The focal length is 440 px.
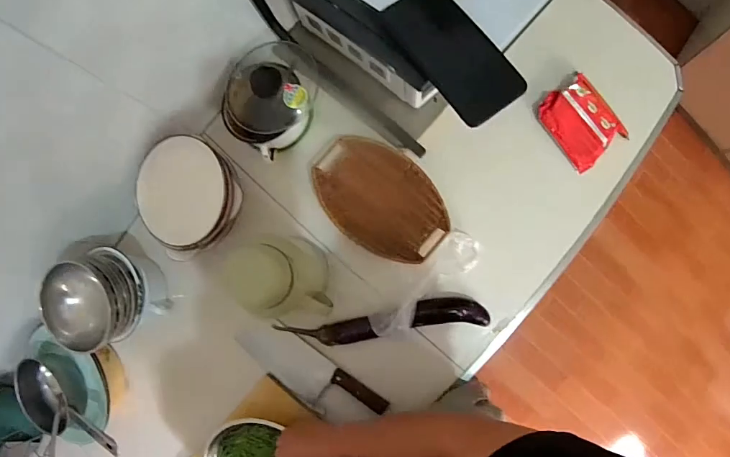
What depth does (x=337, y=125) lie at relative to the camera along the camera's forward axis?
80.1 centimetres

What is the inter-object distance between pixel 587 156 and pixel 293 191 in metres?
0.54

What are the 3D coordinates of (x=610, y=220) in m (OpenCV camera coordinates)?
(0.875, -0.027, 1.412)

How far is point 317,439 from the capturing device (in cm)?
57.4

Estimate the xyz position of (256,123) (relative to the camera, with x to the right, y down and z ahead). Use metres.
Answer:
(-0.208, -0.201, 0.817)

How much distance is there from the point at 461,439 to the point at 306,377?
0.44 m

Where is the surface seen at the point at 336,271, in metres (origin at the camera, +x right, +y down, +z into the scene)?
(-0.049, 0.074, 0.758)

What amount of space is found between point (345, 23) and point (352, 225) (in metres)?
0.39

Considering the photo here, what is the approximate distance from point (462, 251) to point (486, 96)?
0.37 meters

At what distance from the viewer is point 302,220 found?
79.3 centimetres

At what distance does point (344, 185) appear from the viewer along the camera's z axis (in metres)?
0.77

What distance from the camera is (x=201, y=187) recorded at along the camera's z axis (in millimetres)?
1135

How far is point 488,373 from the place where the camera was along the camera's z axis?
56.63 inches

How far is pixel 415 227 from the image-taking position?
76.7cm

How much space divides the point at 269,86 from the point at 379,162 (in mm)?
230

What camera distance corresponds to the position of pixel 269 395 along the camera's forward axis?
77.9 centimetres

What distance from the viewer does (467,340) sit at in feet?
2.46
